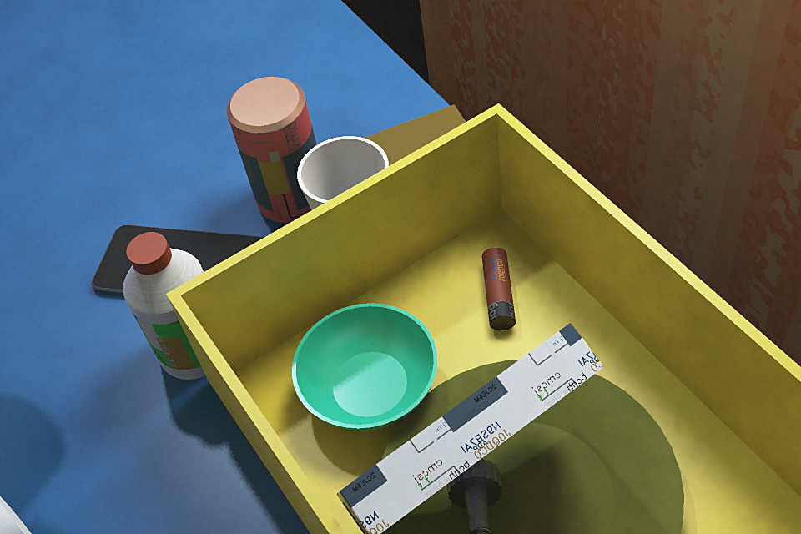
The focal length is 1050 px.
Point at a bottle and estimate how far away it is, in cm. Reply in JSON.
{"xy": [153, 302], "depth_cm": 77.7}
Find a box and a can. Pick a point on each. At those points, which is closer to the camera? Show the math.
Box: pixel (469, 431), depth ≈ 64.2 cm
Can: pixel (273, 143), depth ≈ 85.9 cm
Depths: 64.2 < 85.9
Closer to the camera: box
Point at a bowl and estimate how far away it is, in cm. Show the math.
Location: (365, 366)
Edges: (300, 399), (429, 334)
Span in pixels = √((429 − 300)² + (399 − 334)²) = 144 px
Physical span ≈ 11.0 cm
Distance = focal length × physical span ÷ span in pixels = 1050 × 11.0 ÷ 144 = 80.2 cm
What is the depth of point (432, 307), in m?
0.865
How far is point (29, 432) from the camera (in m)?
0.839
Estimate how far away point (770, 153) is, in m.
1.108
